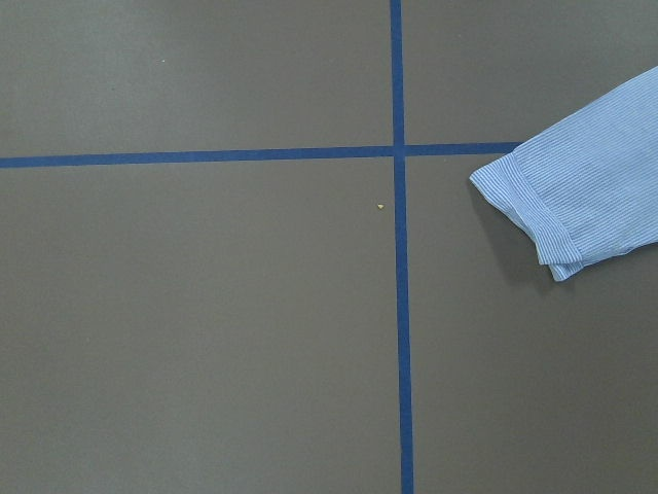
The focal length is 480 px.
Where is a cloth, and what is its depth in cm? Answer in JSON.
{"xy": [577, 185], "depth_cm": 40.6}
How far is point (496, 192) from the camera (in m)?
0.406
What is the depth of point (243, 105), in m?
0.439
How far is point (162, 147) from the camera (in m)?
0.440
